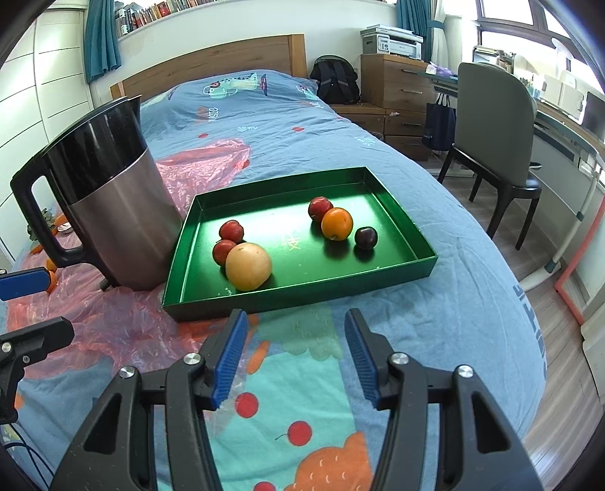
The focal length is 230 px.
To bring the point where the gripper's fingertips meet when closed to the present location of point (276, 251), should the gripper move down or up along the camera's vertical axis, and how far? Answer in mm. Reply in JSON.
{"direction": "up", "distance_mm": 39}

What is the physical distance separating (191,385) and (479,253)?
1.093ft

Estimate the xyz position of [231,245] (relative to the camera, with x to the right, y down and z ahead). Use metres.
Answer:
(-0.074, -0.010, 0.266)

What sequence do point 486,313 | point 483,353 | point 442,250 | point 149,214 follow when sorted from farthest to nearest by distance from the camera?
point 442,250
point 149,214
point 486,313
point 483,353

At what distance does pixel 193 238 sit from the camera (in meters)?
0.321

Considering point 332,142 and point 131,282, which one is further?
point 332,142

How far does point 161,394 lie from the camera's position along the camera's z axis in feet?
0.201

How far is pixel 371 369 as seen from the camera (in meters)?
0.073

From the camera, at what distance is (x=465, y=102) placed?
61.3 centimetres

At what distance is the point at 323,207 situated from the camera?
29.7cm

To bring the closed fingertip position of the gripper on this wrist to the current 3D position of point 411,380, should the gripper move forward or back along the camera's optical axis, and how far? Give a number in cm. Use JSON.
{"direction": "back", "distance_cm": 6.7}

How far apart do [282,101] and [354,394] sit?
51.09 inches

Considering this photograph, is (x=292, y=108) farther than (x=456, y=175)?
No

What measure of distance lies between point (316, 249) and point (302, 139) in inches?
16.78

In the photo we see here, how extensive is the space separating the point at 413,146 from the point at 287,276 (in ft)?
5.755

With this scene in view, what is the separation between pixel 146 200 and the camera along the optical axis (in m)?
0.220

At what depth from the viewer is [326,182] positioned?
37.4cm

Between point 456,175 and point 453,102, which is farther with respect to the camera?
point 456,175

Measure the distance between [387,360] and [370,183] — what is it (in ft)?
1.096

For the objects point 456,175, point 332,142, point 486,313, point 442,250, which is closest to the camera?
point 486,313

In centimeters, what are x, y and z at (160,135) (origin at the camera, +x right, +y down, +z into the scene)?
(-64.8, -56.8, 87.3)

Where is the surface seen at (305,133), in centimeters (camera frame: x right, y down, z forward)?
(3.1, -35.8, 62.7)

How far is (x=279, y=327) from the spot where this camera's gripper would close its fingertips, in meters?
0.092

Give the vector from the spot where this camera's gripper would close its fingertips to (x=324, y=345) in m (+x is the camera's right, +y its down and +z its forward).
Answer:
(0.025, 0.046, 0.069)

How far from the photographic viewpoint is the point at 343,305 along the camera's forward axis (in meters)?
0.225

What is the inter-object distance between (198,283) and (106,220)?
0.444 feet

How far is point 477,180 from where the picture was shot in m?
1.055
